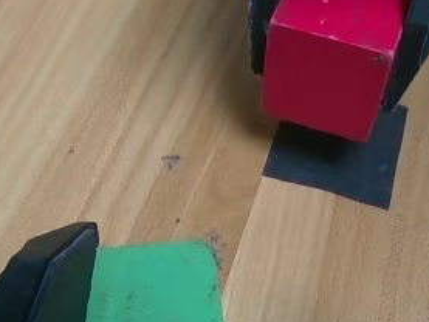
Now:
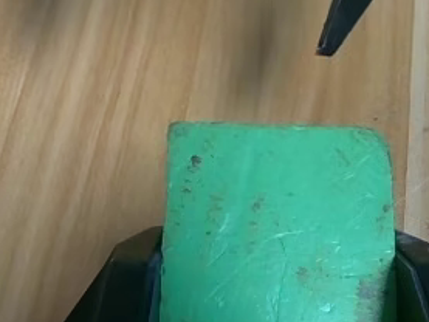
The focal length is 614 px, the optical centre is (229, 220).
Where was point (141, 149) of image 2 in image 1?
hidden
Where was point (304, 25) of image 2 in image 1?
out of view
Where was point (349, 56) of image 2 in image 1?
out of view
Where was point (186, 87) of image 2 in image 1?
out of view
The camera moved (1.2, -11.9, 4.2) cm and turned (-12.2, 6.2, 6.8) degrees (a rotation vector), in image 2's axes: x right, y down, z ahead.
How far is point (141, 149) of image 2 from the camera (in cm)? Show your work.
In image 1: hidden, so can't triangulate
Depth ≈ 20.6 cm
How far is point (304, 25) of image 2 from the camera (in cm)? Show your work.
In image 1: out of view, so can't triangulate
Depth ≈ 22.9 cm
